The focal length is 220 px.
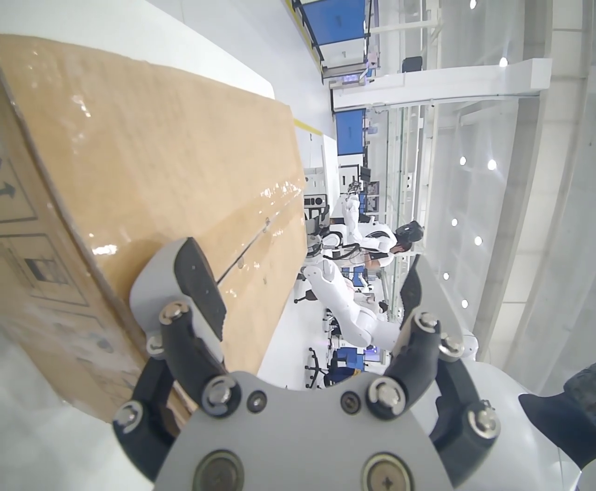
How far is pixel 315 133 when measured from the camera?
4129 millimetres

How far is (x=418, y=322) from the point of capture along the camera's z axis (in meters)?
0.080

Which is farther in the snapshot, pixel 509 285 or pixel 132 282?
pixel 509 285

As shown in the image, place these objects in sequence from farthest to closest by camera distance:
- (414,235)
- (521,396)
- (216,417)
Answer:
(414,235) > (521,396) > (216,417)

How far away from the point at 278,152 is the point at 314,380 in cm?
437.2

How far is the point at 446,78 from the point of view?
13.063ft

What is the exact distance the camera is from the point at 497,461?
0.305 m

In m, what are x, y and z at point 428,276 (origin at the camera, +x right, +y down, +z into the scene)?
(0.058, 0.015, 0.103)

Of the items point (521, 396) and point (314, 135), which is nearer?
point (521, 396)

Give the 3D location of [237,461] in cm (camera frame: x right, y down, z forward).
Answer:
(-1.5, 4.9, 4.8)

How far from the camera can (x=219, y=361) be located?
72mm

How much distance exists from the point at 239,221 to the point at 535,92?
535.9 cm

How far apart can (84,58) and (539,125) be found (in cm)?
551.0

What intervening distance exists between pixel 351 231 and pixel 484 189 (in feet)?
14.555

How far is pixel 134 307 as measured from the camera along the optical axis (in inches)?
3.17

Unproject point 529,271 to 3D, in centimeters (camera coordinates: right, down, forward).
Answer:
(442.6, 52.2, 411.7)

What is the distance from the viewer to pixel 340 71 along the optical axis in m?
4.582

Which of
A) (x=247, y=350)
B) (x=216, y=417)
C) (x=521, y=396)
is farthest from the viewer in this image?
(x=521, y=396)

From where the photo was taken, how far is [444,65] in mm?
4399

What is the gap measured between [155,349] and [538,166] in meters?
5.477

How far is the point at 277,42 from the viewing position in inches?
94.90

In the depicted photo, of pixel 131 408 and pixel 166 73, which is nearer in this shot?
pixel 131 408

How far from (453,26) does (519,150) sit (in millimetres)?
2817
